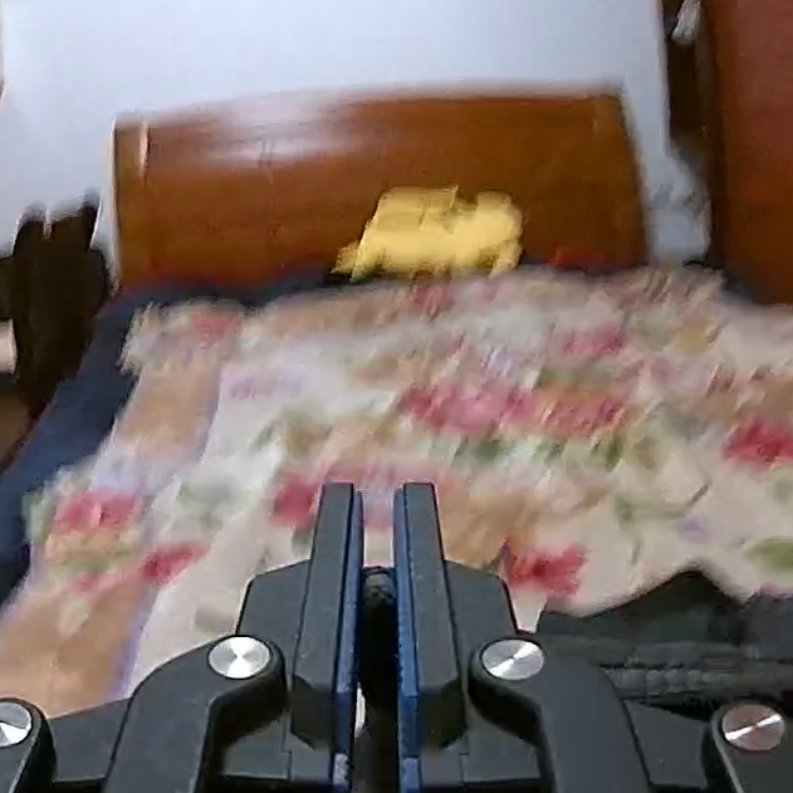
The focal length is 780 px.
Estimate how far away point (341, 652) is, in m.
0.085
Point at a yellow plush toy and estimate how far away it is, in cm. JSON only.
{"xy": [422, 230], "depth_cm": 179.8}
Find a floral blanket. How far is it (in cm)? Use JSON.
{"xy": [603, 435], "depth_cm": 95.3}
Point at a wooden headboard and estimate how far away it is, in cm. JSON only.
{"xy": [248, 191], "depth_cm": 190.6}
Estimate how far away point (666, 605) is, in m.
0.564
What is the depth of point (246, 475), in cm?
91.1
